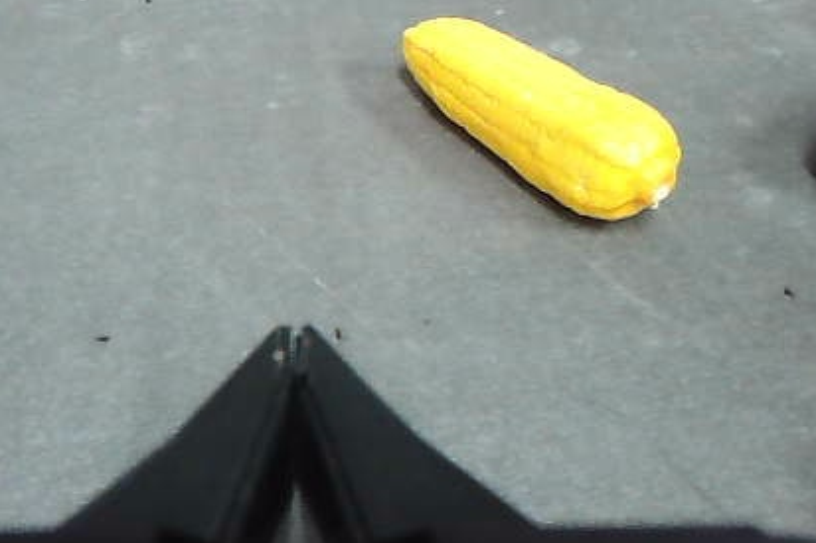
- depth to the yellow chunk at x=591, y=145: 12in
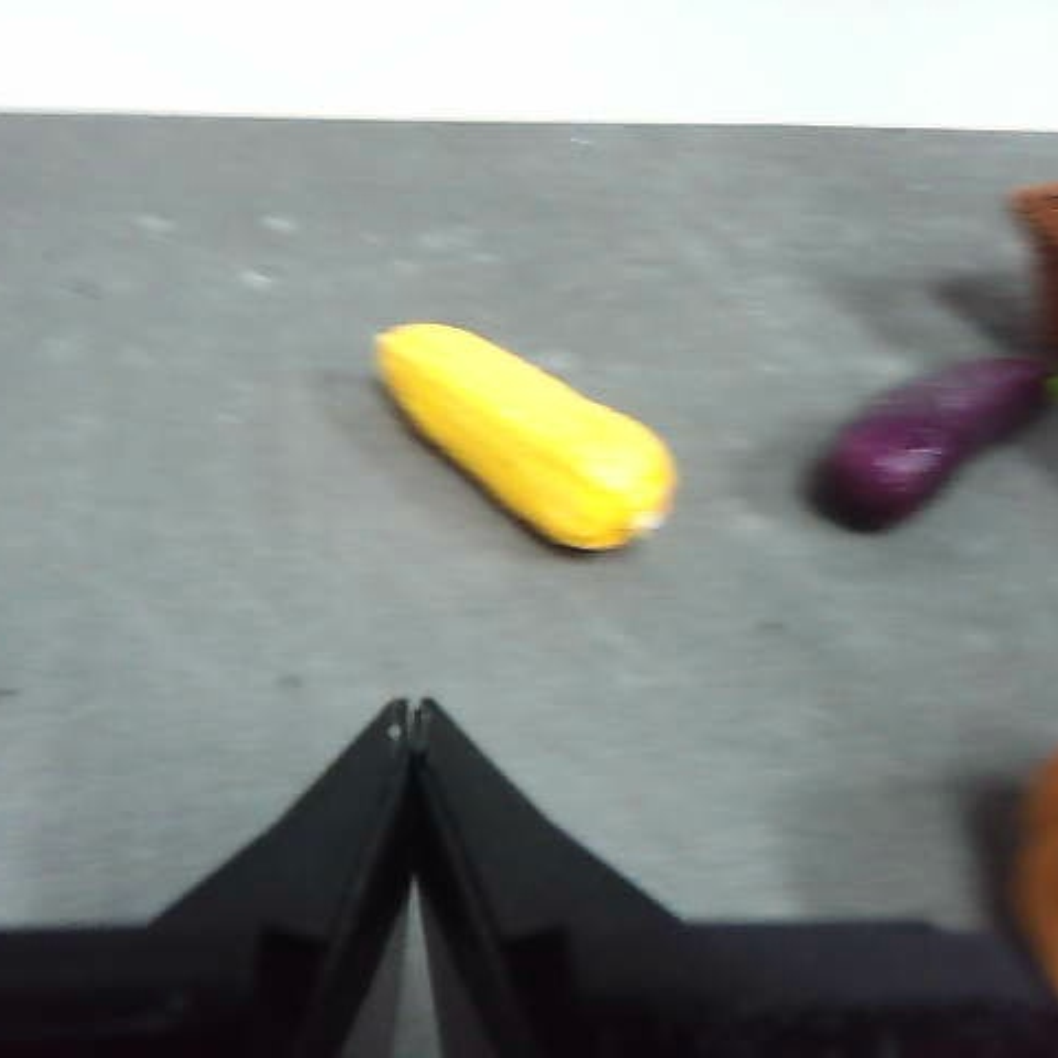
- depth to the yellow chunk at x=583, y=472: 12in
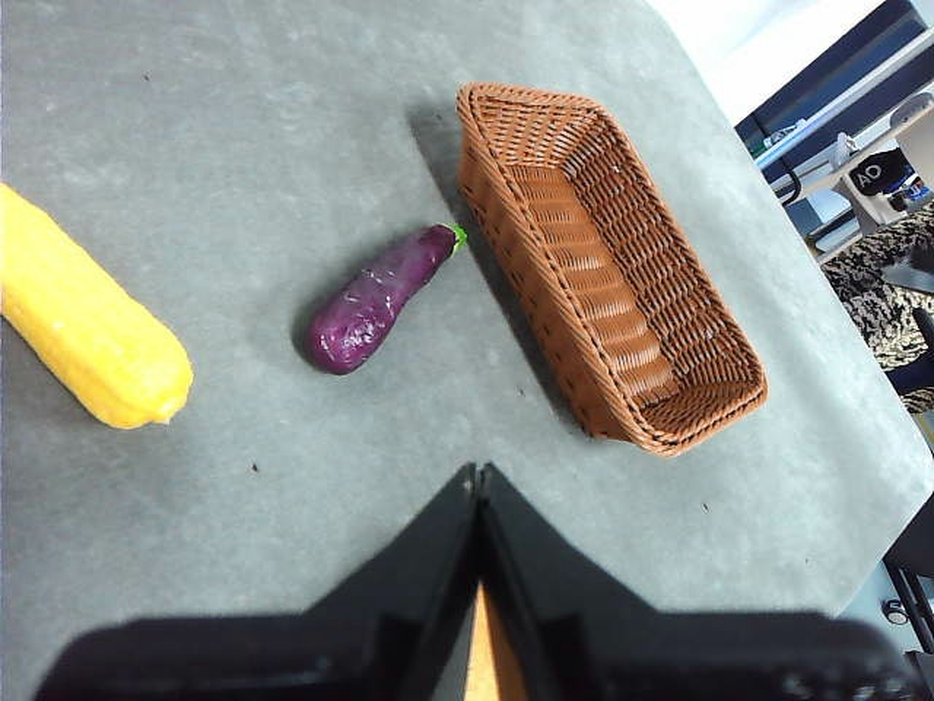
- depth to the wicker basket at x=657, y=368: 21in
